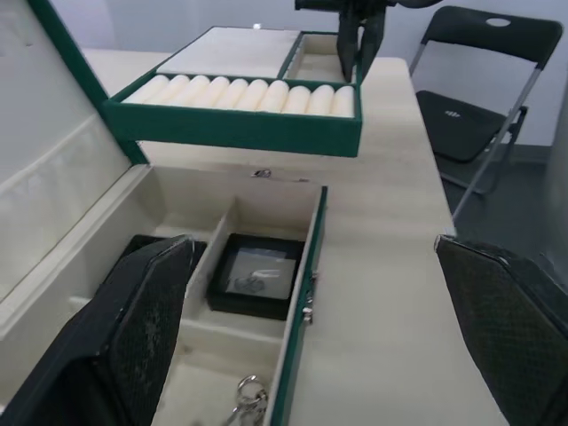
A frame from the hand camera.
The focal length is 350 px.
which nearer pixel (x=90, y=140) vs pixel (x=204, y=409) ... Pixel (x=204, y=409)
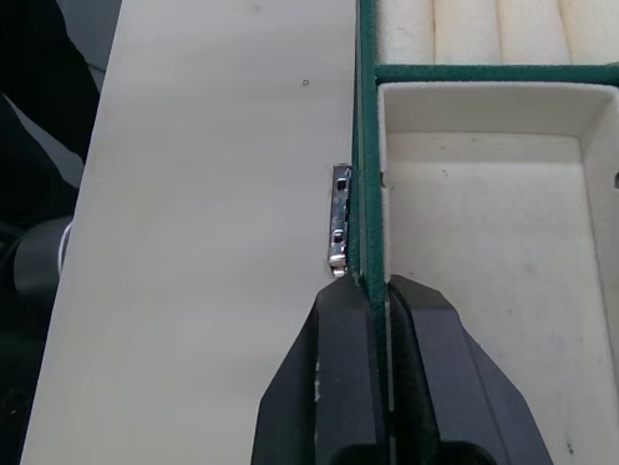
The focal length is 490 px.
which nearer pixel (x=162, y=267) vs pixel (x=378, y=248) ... Pixel (x=378, y=248)
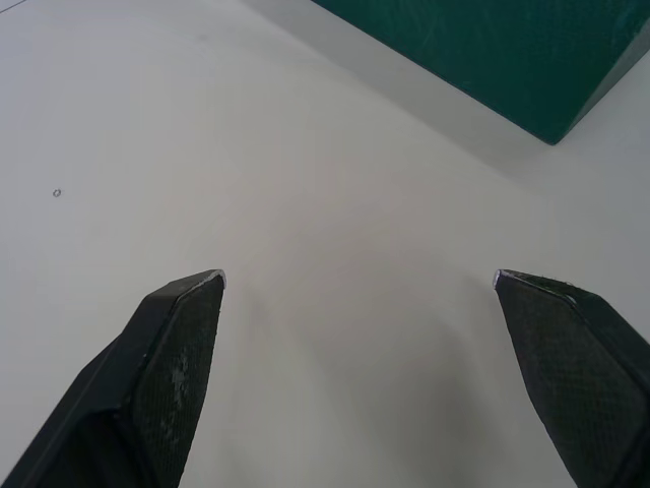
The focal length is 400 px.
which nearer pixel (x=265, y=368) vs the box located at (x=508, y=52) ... Pixel (x=265, y=368)
